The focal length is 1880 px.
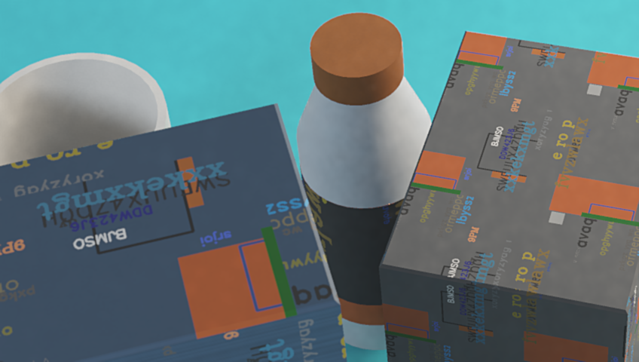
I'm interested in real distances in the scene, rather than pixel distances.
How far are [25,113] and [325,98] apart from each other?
0.412ft

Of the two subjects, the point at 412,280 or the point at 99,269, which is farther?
the point at 412,280

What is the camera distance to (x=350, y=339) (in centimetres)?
69.3

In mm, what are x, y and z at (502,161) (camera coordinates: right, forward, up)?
(52, 531, 6)

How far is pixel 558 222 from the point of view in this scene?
0.515 meters

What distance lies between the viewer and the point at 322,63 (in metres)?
0.604

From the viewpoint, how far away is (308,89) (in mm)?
786

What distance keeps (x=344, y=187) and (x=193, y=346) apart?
296 mm

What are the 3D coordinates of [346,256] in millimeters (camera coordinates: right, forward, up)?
(9, 656, -26)

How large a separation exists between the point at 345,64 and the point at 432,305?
0.377 feet

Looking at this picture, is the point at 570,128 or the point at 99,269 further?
the point at 570,128

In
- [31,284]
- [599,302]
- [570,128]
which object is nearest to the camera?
[31,284]

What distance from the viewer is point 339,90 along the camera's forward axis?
60.5 cm

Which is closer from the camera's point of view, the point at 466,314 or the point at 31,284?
the point at 31,284

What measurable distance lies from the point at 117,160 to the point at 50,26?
0.473m

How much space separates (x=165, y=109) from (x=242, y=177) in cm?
29.8

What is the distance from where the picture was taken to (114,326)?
335 mm

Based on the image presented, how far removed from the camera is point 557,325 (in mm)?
505

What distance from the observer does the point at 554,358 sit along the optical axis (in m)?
0.517

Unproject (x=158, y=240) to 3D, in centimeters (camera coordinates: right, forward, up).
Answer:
(-3.0, 34.8, -1.1)

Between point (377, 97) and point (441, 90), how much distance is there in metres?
0.175

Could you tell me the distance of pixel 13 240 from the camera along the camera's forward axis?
0.351 meters

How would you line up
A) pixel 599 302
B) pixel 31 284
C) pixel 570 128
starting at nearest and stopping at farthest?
pixel 31 284 < pixel 599 302 < pixel 570 128
